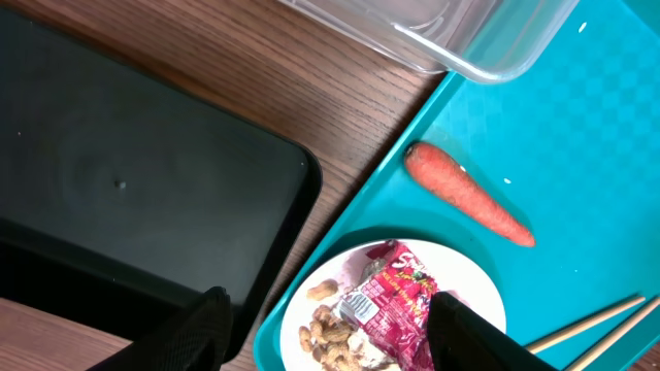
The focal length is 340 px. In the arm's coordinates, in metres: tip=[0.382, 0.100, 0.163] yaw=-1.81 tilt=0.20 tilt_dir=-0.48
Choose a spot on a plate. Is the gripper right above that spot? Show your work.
Plate: at (461, 278)
Spot straight below the gripper: (319, 176)
Error right in the picture ≈ 0.115 m
Error up in the picture ≈ -0.082 m
Picture right, in the arm's axes = (cos(yaw), sin(yaw)) = (cos(-1.81), sin(-1.81)) = (-0.237, -0.972)
Picture up, in the arm's axes = (-sin(yaw), cos(yaw)) = (0.972, -0.237)
Move = error right · picture right + error up · picture up = 0.115 · (-0.237, -0.972) + (-0.082) · (0.972, -0.237) = (-0.107, -0.092) m
Goal = tip + move = (0.382, 0.100) + (-0.107, -0.092) = (0.275, 0.008) m
Length of the move = √((-0.107)² + (-0.092)²) = 0.141 m
Lined up (within 0.02 m)? 0.141 ≥ 0.02, so no
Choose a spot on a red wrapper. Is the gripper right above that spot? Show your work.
Red wrapper: at (386, 305)
Spot straight below the gripper: (319, 176)
Error right in the picture ≈ 0.052 m
Error up in the picture ≈ -0.099 m
Picture right, in the arm's axes = (cos(yaw), sin(yaw)) = (cos(-1.81), sin(-1.81)) = (-0.237, -0.972)
Picture up, in the arm's axes = (-sin(yaw), cos(yaw)) = (0.972, -0.237)
Move = error right · picture right + error up · picture up = 0.052 · (-0.237, -0.972) + (-0.099) · (0.972, -0.237) = (-0.109, -0.027) m
Goal = tip + move = (0.382, 0.100) + (-0.109, -0.027) = (0.273, 0.073) m
Length of the move = √((-0.109)² + (-0.027)²) = 0.112 m
Lined up (within 0.02 m)? 0.112 ≥ 0.02, so no
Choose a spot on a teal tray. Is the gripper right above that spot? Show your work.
Teal tray: at (551, 134)
Spot straight below the gripper: (319, 176)
Error right in the picture ≈ 0.175 m
Error up in the picture ≈ 0.032 m
Picture right, in the arm's axes = (cos(yaw), sin(yaw)) = (cos(-1.81), sin(-1.81)) = (-0.237, -0.972)
Picture up, in the arm's axes = (-sin(yaw), cos(yaw)) = (0.972, -0.237)
Move = error right · picture right + error up · picture up = 0.175 · (-0.237, -0.972) + 0.032 · (0.972, -0.237) = (-0.010, -0.178) m
Goal = tip + move = (0.382, 0.100) + (-0.010, -0.178) = (0.372, -0.078) m
Length of the move = √((-0.010)² + (-0.178)²) = 0.178 m
Lined up (within 0.02 m)? 0.178 ≥ 0.02, so no
